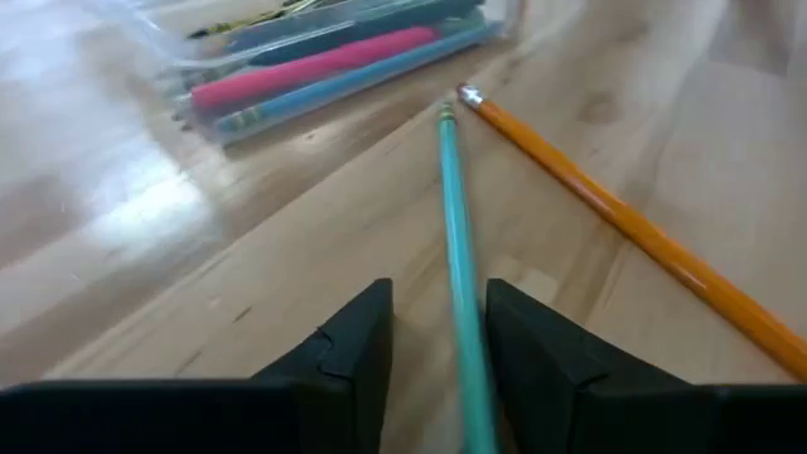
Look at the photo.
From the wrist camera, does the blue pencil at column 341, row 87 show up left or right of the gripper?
left
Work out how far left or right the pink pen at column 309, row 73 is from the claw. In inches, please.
2.2 left
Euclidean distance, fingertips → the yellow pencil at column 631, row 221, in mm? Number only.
72
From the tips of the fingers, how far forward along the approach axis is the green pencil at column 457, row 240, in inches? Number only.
0.9
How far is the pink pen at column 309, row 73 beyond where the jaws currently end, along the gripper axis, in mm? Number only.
109
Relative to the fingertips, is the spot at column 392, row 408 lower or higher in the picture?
lower
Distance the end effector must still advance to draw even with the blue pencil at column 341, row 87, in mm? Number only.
103
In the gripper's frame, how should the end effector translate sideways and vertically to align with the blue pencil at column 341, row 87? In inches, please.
1.6 left, 2.1 up
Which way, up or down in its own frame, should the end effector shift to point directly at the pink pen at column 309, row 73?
up
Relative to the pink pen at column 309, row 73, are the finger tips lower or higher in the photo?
lower
